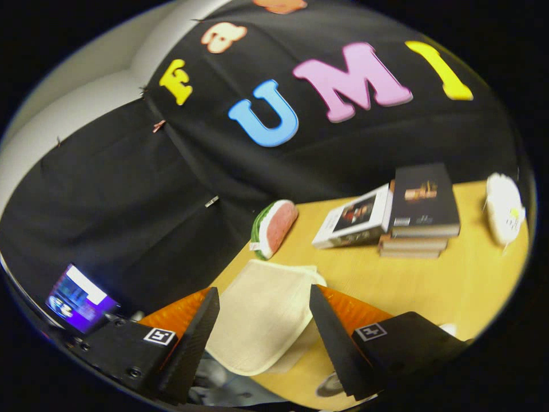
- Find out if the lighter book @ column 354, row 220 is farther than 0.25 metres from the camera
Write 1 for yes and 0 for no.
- 1
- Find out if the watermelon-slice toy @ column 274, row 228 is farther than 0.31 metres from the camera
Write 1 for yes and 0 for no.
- 1
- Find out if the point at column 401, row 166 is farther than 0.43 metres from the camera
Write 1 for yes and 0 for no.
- 1
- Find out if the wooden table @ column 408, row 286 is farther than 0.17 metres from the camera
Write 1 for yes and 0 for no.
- 1
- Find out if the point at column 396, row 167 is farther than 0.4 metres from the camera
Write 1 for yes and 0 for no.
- 1
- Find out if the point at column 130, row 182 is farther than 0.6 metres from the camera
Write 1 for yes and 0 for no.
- 1
